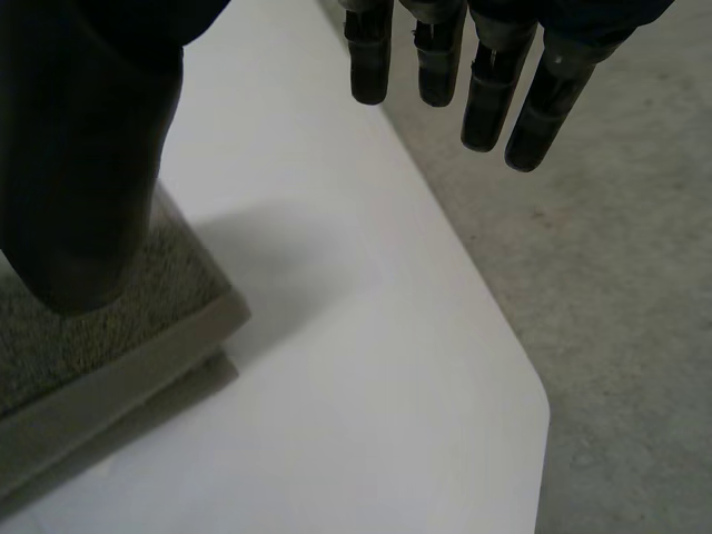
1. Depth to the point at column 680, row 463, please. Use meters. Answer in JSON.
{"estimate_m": 0.566}
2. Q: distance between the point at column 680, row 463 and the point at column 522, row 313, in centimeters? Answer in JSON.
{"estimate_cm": 27.4}
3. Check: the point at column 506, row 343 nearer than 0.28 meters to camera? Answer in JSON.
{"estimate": false}
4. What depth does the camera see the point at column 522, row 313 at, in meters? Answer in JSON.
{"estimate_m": 0.607}
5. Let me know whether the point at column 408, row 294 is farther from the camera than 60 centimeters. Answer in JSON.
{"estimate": false}
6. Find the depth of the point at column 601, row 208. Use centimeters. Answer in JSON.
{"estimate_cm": 52.8}
